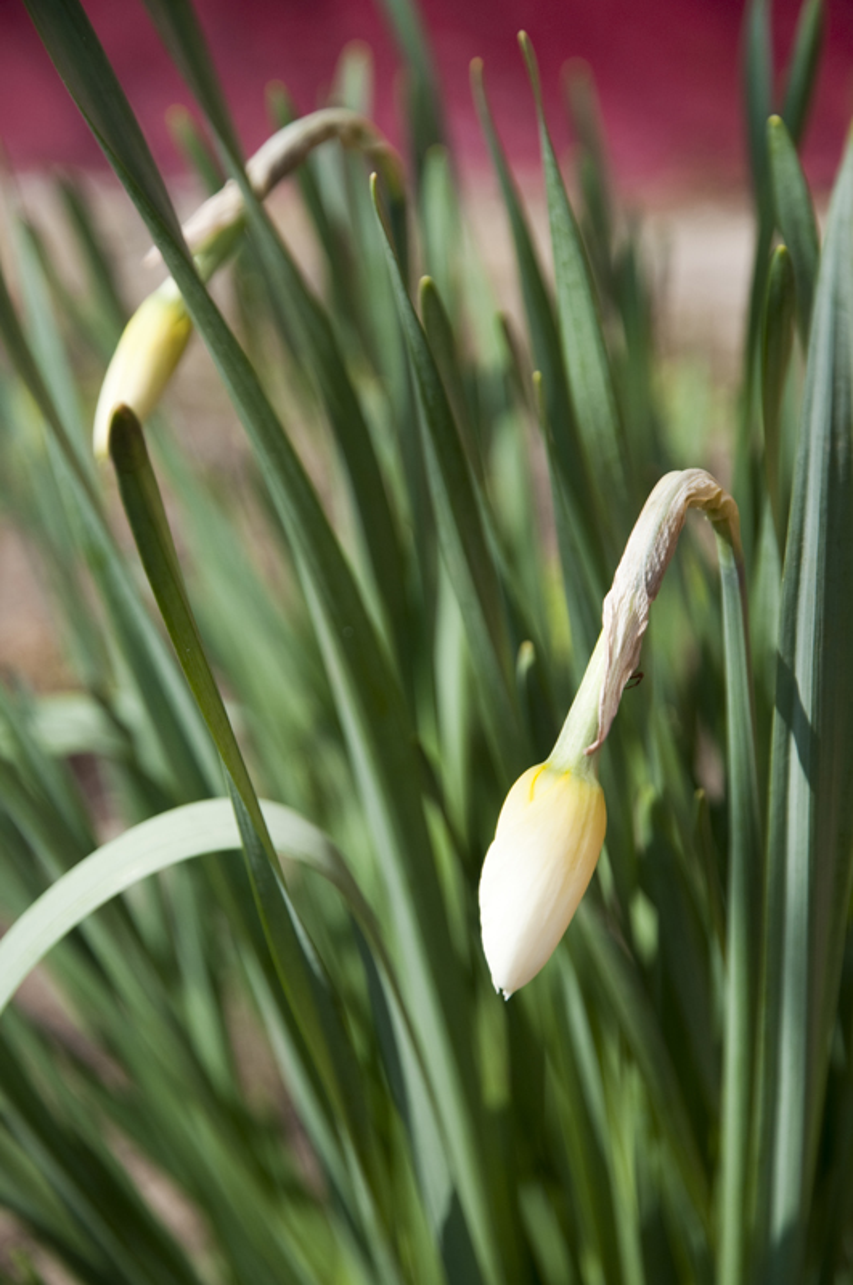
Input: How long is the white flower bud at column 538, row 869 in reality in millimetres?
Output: 28 millimetres
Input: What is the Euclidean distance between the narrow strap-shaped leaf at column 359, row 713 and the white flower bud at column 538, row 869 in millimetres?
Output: 62 millimetres
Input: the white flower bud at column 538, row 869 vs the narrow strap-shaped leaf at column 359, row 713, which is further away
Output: The narrow strap-shaped leaf
